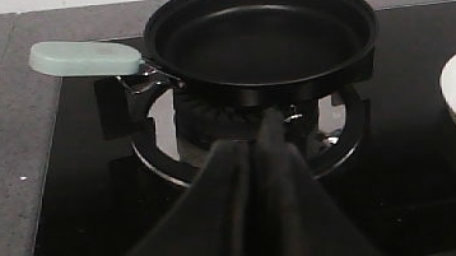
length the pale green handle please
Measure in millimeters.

66

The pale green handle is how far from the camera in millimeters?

351

